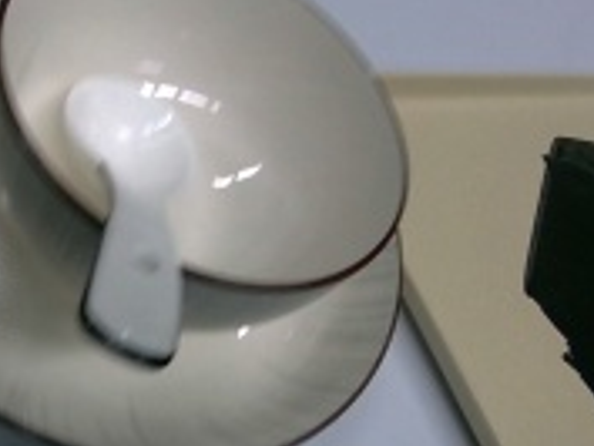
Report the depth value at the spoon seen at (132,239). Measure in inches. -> 5 inches
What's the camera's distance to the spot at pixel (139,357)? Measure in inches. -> 4 inches
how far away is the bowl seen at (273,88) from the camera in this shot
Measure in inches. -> 9 inches
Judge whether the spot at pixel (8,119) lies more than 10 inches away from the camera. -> no
